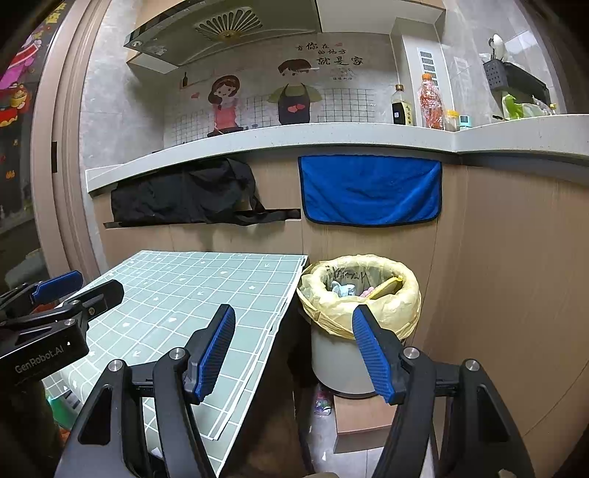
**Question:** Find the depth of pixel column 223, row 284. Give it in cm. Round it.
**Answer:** 47 cm.

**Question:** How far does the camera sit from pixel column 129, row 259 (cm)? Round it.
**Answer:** 64 cm.

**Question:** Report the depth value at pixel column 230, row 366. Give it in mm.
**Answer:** 262 mm.

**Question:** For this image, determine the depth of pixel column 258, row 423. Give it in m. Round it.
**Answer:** 0.22 m.

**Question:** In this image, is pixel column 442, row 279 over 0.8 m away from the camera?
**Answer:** No.

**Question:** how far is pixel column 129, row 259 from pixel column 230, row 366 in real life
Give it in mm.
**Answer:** 626 mm.

